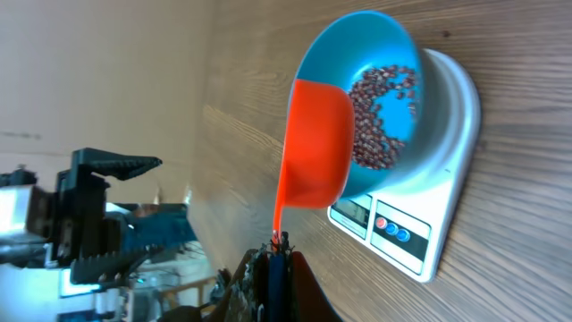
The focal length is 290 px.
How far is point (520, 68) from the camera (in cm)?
23.3
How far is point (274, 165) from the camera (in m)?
0.553
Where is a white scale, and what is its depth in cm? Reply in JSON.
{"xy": [396, 218], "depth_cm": 29.8}
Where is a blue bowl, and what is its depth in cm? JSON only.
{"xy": [364, 41], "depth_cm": 28.4}
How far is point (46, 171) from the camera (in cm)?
77.6
